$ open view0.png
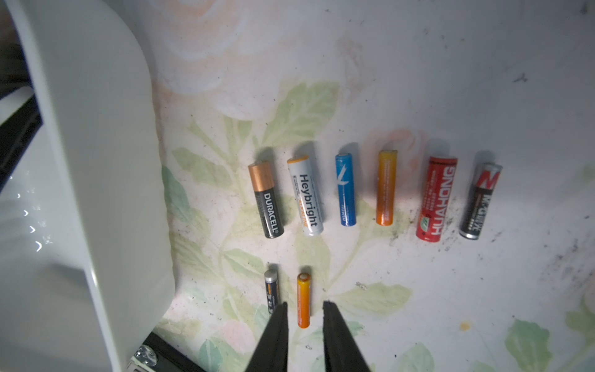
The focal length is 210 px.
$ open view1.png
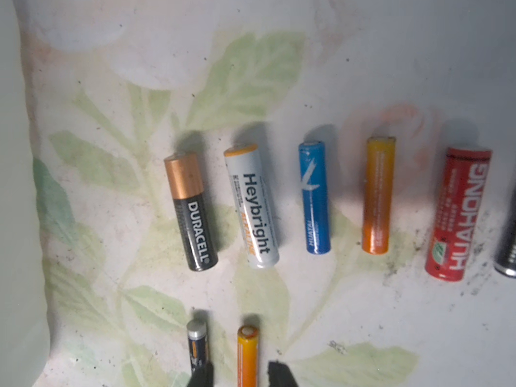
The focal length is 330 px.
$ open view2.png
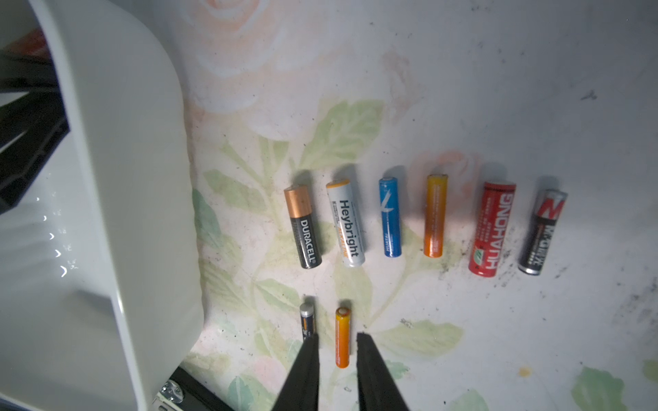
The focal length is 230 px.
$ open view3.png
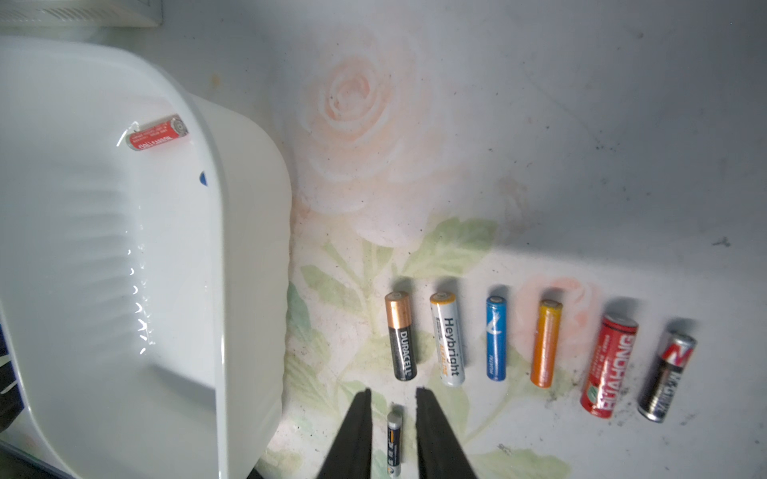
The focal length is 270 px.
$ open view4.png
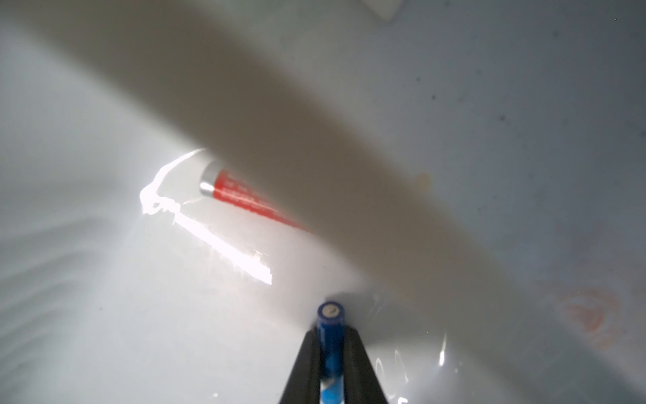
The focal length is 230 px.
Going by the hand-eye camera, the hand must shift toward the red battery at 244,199 up.
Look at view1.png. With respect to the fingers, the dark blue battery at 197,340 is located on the left.
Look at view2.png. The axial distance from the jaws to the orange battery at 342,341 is 4.4 centimetres.
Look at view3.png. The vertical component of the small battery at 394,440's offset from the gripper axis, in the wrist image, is 9.6 centimetres down.
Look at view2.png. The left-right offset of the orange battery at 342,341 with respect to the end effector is 0.7 centimetres to the right.
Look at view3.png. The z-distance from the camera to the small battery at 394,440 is 17.5 centimetres.
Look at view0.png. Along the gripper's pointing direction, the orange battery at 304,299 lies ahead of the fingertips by 4.6 centimetres.
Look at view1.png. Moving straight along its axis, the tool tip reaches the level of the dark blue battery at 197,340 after 5.0 centimetres.
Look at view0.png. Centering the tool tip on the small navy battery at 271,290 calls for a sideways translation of 2.2 centimetres to the left.
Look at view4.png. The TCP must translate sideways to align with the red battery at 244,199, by 2.7 centimetres to the left.
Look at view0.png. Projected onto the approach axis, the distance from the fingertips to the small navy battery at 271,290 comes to 4.9 centimetres.
